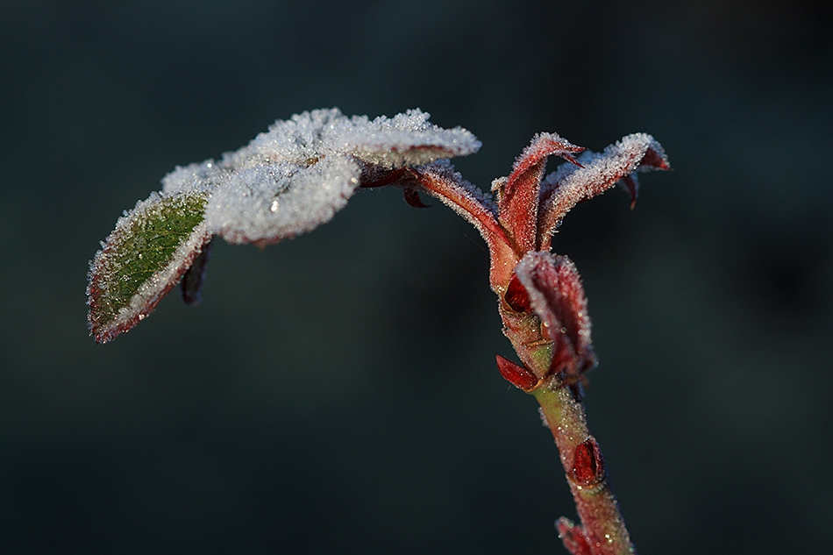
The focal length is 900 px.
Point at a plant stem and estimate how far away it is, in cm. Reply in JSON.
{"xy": [583, 476], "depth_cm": 8.9}
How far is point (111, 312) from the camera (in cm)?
8.3
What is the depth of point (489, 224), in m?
0.087
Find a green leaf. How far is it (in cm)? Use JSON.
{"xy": [145, 260], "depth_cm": 8.2}
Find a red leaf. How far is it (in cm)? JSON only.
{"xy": [559, 310], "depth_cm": 7.5}
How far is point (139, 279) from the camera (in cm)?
8.2
